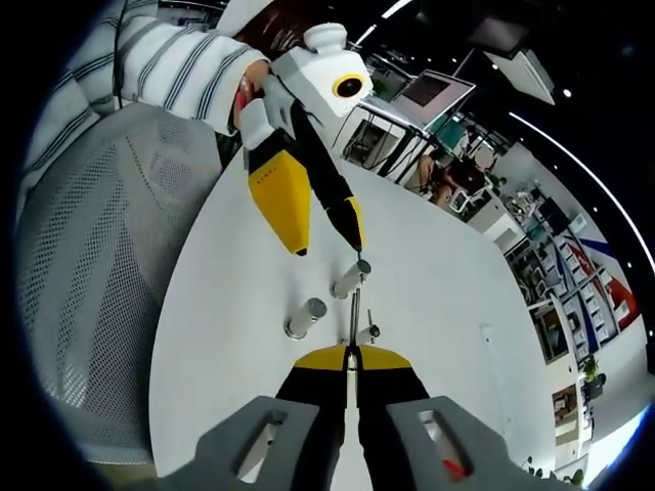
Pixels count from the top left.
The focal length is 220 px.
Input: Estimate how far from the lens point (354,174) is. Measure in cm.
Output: 52.3 centimetres
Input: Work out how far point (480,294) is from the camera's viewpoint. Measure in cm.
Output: 49.4 centimetres
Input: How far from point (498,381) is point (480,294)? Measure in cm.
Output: 24.6 centimetres
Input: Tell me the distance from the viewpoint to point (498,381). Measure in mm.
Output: 323 millimetres
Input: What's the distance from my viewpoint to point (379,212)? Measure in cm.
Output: 46.6 centimetres
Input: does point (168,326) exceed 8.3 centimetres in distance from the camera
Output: Yes
